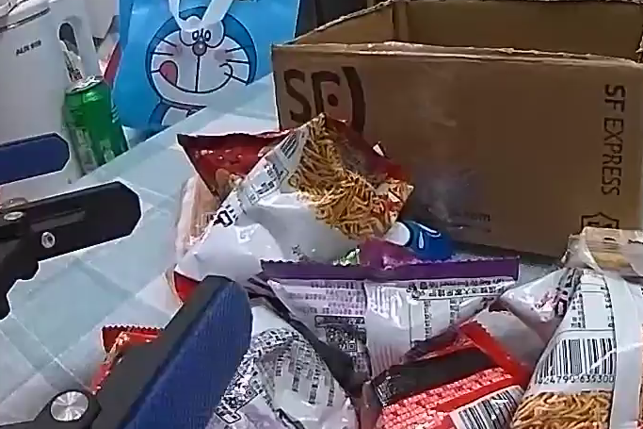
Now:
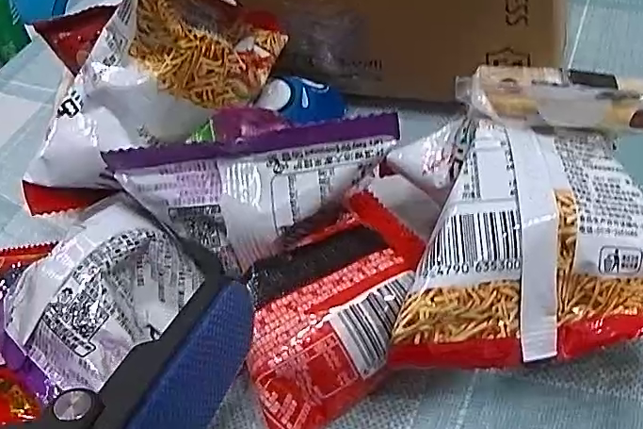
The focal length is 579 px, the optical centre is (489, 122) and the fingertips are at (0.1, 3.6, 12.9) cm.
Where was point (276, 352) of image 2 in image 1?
out of view
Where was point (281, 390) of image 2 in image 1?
out of view
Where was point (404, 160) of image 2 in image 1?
[514, 299]
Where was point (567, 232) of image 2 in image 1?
out of view
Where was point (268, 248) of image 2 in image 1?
[400, 357]
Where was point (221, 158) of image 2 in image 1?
[368, 281]
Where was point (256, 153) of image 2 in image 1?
[399, 280]
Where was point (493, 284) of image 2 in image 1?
[592, 393]
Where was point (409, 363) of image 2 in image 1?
out of view
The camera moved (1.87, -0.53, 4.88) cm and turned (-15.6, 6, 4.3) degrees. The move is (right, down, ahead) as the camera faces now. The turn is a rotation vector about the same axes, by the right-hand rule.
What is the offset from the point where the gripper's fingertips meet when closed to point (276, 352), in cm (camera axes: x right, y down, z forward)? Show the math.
Match in image 1: out of view, so can't triangulate
Depth ≈ 14.9 cm
Right of the camera ≈ -6.1 cm
Down from the camera ≈ 6.6 cm
From the fingertips = (right, down, depth) - fingertips = (-6.1, 6.6, 14.9) - (0.1, 3.6, 12.9) = (-6.2, 3.0, 2.0) cm
Between the fingers? no
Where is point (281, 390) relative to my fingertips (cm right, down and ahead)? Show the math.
Match in image 1: out of view, so can't triangulate
Depth ≈ 14.8 cm
Right of the camera ≈ -6.1 cm
Down from the camera ≈ 7.8 cm
From the fingertips = (right, down, depth) - fingertips = (-6.1, 7.8, 14.8) - (0.1, 3.6, 12.9) = (-6.2, 4.2, 1.9) cm
Between the fingers? no
